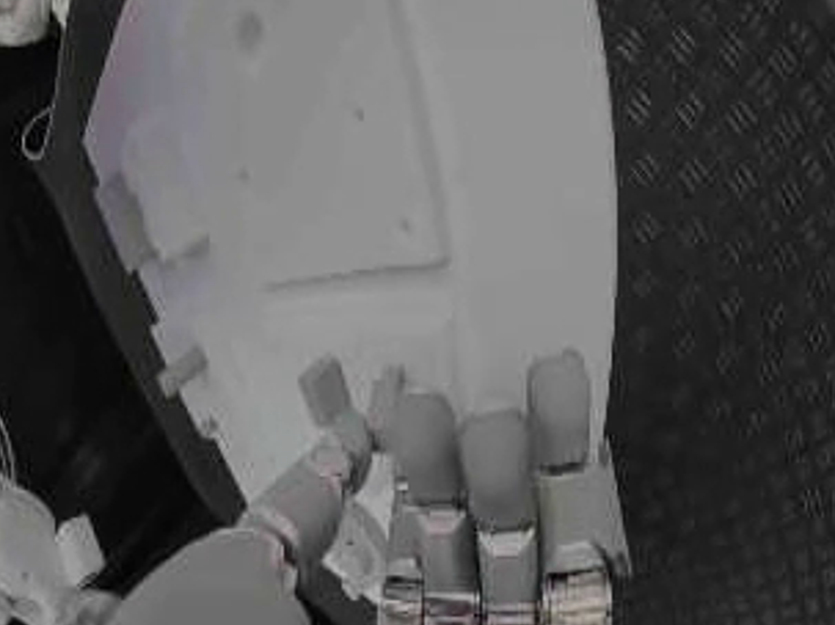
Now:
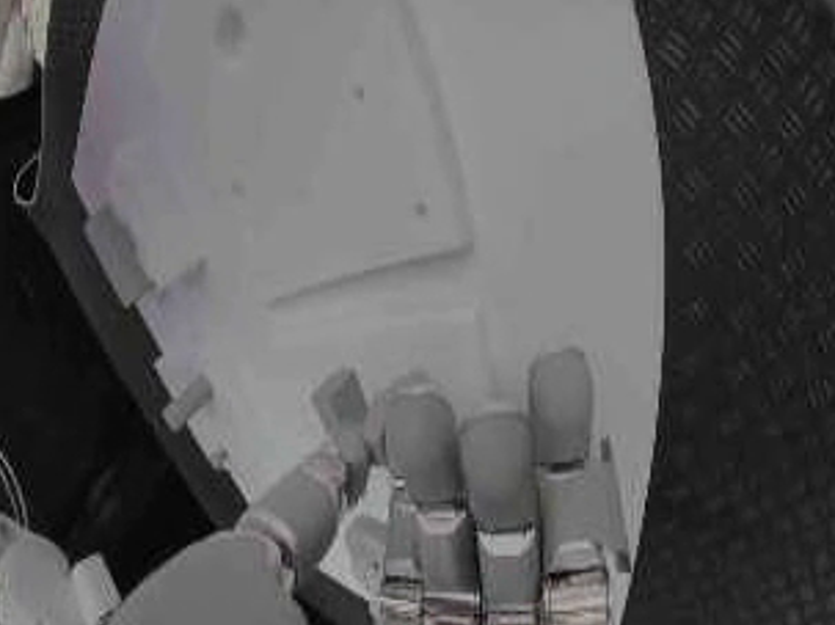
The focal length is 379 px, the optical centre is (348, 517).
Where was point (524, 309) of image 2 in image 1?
[493, 322]
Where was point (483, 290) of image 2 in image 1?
[457, 301]
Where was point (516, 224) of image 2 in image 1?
[489, 246]
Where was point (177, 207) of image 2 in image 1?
[185, 186]
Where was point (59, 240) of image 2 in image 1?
[64, 198]
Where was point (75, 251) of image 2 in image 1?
[80, 211]
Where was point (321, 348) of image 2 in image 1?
[310, 335]
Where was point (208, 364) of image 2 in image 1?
[203, 337]
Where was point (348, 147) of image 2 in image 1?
[345, 158]
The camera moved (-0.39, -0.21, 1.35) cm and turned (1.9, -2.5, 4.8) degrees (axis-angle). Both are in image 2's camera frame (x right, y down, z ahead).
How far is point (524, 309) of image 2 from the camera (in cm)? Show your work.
Match in image 1: (493, 322)
Lens distortion: too large to triangulate
Estimated depth ≈ 9.4 cm
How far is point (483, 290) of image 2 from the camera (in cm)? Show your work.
Match in image 1: (457, 301)
Lens distortion: too large to triangulate
Estimated depth ≈ 10.0 cm
